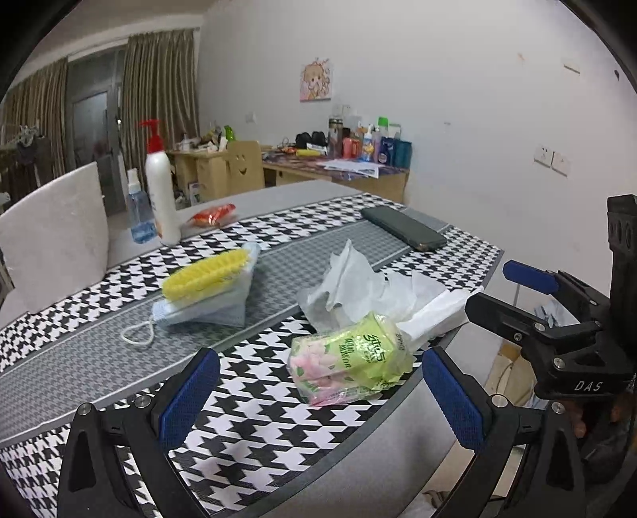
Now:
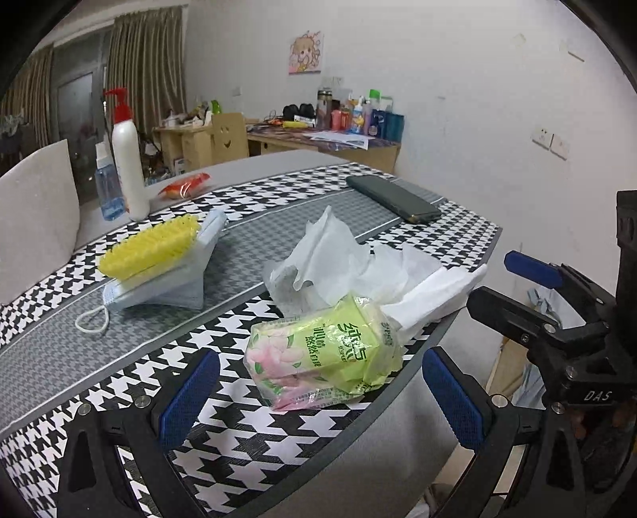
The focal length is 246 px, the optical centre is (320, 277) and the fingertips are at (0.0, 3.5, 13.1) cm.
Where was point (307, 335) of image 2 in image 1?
[340, 343]
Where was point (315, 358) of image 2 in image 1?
[347, 361]
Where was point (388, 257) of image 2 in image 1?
[400, 283]
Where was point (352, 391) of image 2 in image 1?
[374, 387]
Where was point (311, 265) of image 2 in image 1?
[339, 291]
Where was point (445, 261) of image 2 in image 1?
[449, 285]
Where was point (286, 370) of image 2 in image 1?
[323, 371]
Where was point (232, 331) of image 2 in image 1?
[272, 345]
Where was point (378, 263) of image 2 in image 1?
[392, 288]
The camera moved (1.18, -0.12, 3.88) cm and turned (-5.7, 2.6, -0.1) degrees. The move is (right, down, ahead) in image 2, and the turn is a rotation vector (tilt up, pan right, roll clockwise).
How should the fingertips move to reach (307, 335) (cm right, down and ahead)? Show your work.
Match in image 1: (340, 343)
Lens distortion: small
With the camera's turn undone = (340, 343) rotated by (5.7, -2.6, 0.1) degrees = (328, 317)
Shift in x = 328 - 307 = 21 px
Pixels from centre = 328 - 320 = 8 px
Depth = (focal length * move right - pixels from centre * move ahead) / shift = (246 * 1.18 - 8 * 3.88) / 21 = (290.28 - 31.04) / 21 = 259.24 / 21 = 12.3 cm
Right of the camera = (x - centre x) * depth / focal length = (307 - 320) * 12.3 / 246 = -0.7 cm
Down from the camera = (y - centre y) * depth / focal length = (335 - 277) * 12.3 / 246 = 2.9 cm
From the fingertips = (right, down, depth) - fingertips = (-0.7, 2.9, 12.3) - (0.0, 3.5, 13.1) = (-0.7, -0.6, -0.8) cm
If I closed now, would that point be between the fingertips? yes
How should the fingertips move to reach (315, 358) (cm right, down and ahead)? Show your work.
Match in image 1: (347, 361)
Lens distortion: small
With the camera's turn undone = (347, 361) rotated by (5.7, -2.6, 0.1) degrees = (335, 334)
Shift in y = 334 - 358 = -24 px
Pixels from centre = 334 - 277 = 57 px
Depth = (focal length * move down - pixels from centre * move ahead) / shift = (246 * (-0.12) - 57 * 3.88) / (-24) = (-29.52 - 221.16) / (-24) = -250.68 / (-24) = 10.4 cm
Right of the camera = (x - centre x) * depth / focal length = (315 - 320) * 10.4 / 246 = -0.2 cm
Down from the camera = (y - centre y) * depth / focal length = (358 - 277) * 10.4 / 246 = 3.4 cm
From the fingertips = (right, down, depth) - fingertips = (-0.2, 3.4, 10.4) - (0.0, 3.5, 13.1) = (-0.2, -0.1, -2.7) cm
If I closed now, would that point be between the fingertips? maybe
